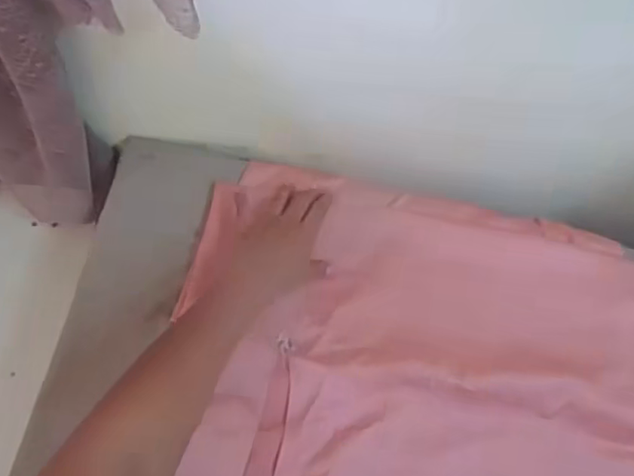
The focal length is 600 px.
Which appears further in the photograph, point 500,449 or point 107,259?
point 107,259

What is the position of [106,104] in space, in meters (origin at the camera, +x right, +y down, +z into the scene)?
(-0.239, -0.147, 0.672)

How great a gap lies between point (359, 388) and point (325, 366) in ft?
0.126

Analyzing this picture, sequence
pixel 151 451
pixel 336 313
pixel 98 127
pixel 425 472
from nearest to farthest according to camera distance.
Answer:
pixel 151 451
pixel 425 472
pixel 336 313
pixel 98 127

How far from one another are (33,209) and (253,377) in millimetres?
393

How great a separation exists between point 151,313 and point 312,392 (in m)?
0.196

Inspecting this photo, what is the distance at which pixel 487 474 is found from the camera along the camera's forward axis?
1.727ft

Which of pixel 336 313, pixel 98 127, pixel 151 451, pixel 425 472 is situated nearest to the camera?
pixel 151 451

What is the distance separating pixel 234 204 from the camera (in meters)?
0.608

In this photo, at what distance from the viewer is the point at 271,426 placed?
546 mm

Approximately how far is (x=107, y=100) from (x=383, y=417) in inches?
17.88

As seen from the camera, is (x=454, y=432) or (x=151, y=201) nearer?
(x=454, y=432)

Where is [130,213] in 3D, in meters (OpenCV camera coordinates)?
(-0.203, -0.024, 0.638)

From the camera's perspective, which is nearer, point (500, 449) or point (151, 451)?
point (151, 451)

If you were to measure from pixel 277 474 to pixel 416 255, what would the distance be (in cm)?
26.3

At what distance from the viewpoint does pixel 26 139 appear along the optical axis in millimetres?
605

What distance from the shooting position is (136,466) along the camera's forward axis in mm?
321

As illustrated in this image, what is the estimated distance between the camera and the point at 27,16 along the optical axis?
1.433ft

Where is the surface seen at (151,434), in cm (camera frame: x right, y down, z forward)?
(-9.9, 11.8, 34.1)

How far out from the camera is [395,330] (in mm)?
593

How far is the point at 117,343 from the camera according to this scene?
1.967 feet

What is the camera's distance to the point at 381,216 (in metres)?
0.654

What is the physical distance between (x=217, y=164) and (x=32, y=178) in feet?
0.705
